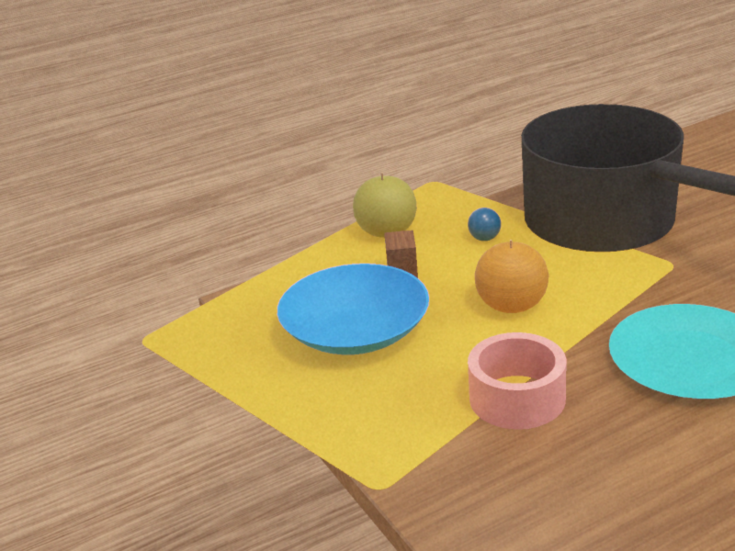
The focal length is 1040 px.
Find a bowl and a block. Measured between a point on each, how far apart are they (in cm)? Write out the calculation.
Bowl: pixel (353, 308), depth: about 122.1 cm
Block: pixel (401, 251), depth: about 123.9 cm
Difference in the image plane: about 8.9 cm
Depth difference = 123.9 - 122.1 = 1.8 cm
Straight-line distance = sqrt(difference in the image plane^2 + depth difference^2) = sqrt(8.9^2 + 1.8^2) = 9.1 cm
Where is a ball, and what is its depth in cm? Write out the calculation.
Pixel: (484, 224)
Edges: (468, 224), (501, 224)
Size in pixels = 501 - 468 = 33 px
Physical size: about 4.2 cm
Depth = focal length * physical size / size in pixels = 1040 * 4.2 / 33 = 132.4 cm
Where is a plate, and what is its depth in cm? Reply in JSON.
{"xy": [678, 350], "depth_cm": 109.9}
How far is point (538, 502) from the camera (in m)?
0.930
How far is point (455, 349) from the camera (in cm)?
114.0
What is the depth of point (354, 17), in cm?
422.2
